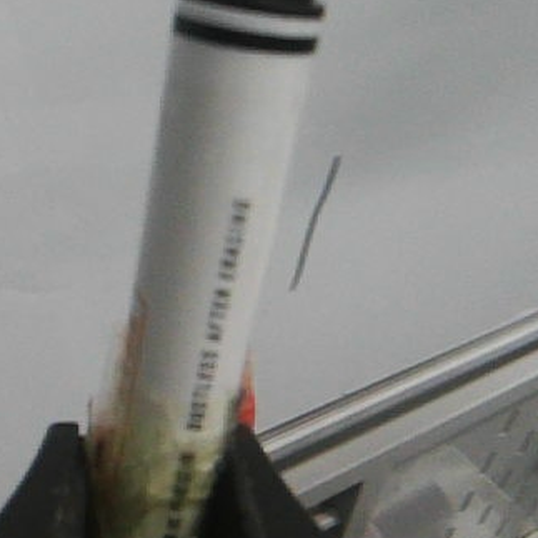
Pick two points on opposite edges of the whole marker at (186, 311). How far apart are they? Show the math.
True size ≈ 1.3 cm
Edge pixels: (134, 300), (251, 325)
Apparent size = √((251 - 134)² + (325 - 300)²) = 120 px
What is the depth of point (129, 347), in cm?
9.1
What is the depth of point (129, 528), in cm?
9.6
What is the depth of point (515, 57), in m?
0.28
